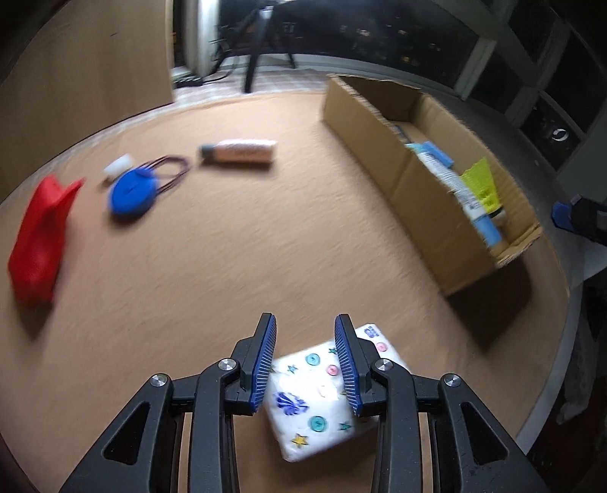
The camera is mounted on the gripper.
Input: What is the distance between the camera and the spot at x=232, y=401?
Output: ~0.064 m
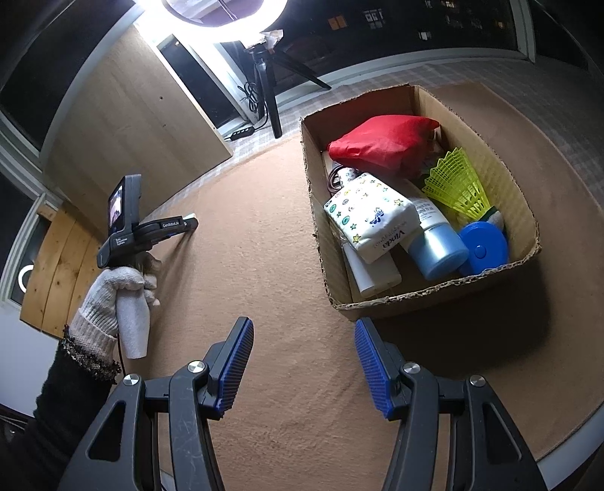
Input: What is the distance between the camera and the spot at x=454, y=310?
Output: ~0.162 m
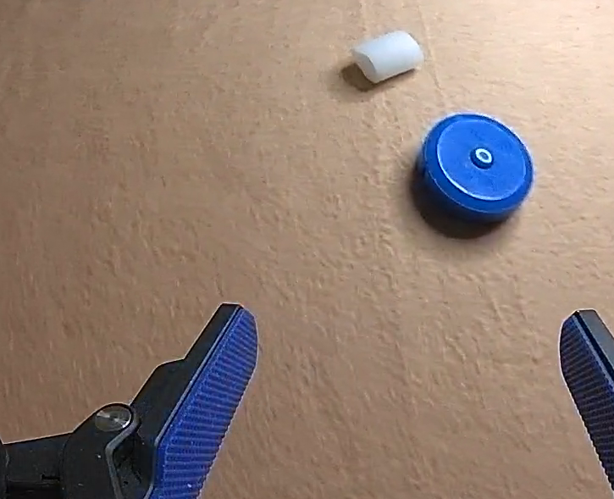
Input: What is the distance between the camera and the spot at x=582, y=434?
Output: ~0.176 m
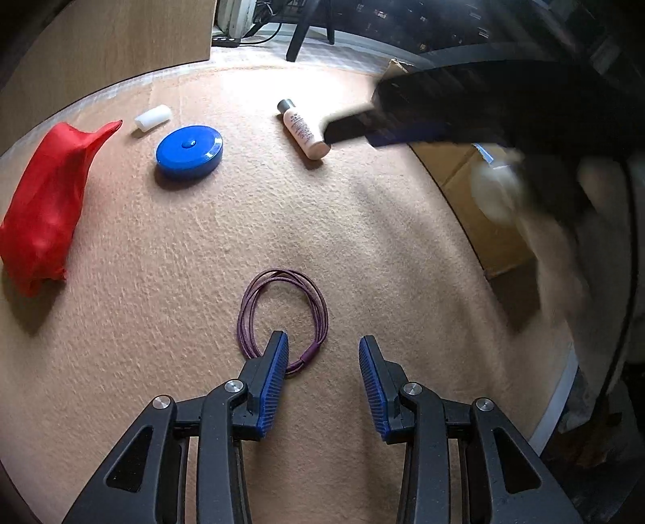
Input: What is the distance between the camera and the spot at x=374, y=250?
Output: ~0.223 m
